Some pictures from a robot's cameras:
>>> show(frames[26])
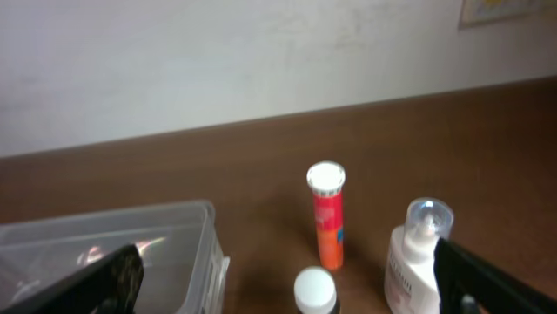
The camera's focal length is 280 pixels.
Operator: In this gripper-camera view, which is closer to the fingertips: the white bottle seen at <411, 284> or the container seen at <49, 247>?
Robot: The white bottle
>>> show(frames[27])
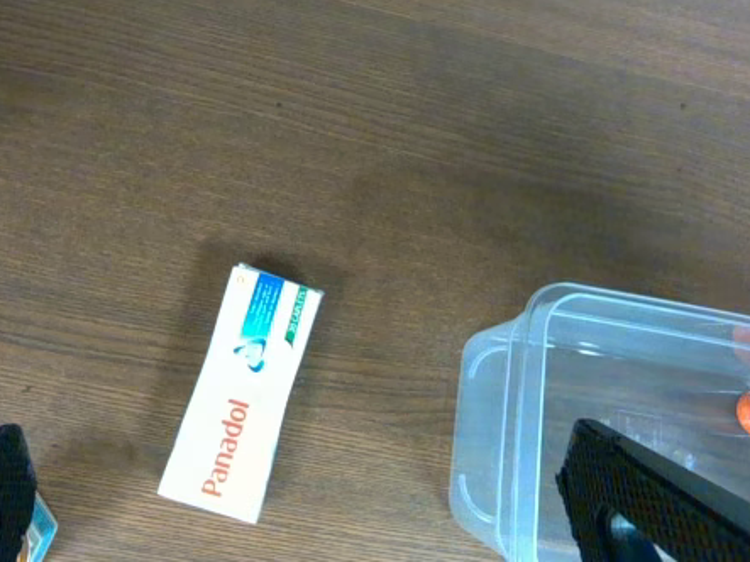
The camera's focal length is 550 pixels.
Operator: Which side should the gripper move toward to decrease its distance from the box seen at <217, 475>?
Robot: Left
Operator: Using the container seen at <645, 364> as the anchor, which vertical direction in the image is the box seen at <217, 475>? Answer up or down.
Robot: Down
